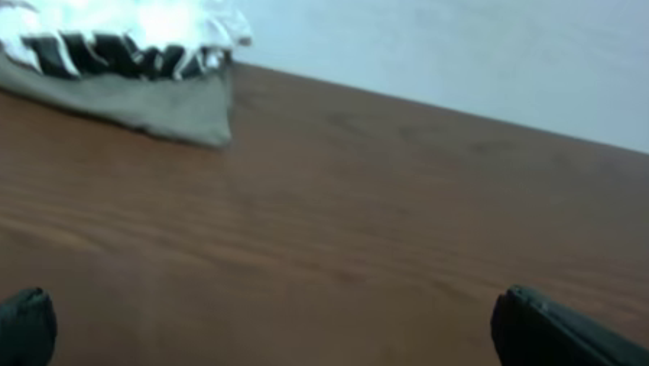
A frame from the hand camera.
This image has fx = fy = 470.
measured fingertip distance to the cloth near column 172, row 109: 342 millimetres
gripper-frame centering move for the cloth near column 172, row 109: 92 millimetres to the left / 83 millimetres down
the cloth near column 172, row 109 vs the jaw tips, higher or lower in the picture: higher
